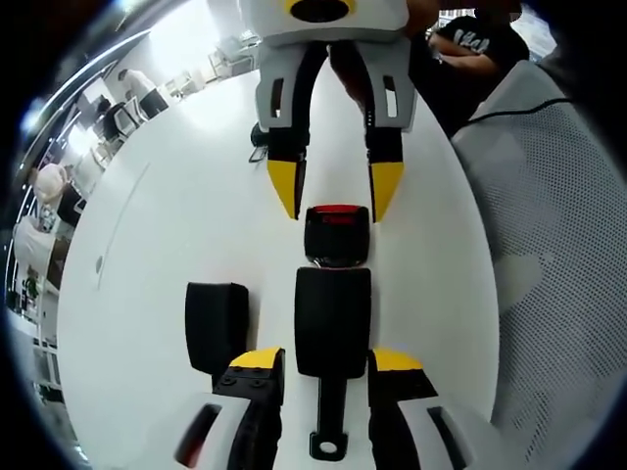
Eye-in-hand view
Prompt: how far away is the point at (x=192, y=103) from the point at (x=295, y=129)
Give it in m. Reply in plain English.
Response: approx 0.575m

Prompt: The point at (x=285, y=240) is how far from the point at (x=311, y=301) in m? Reply in plain English.
Response: Around 0.071m.

Prompt: How far away from the viewer does the point at (x=192, y=103) sit in m? Reply in plain English.
Response: Roughly 0.402m.

Prompt: Depth-wise, which is further back, the point at (x=295, y=129) or the point at (x=285, y=240)? Reply in plain English.
Response: The point at (x=285, y=240), I'd say.

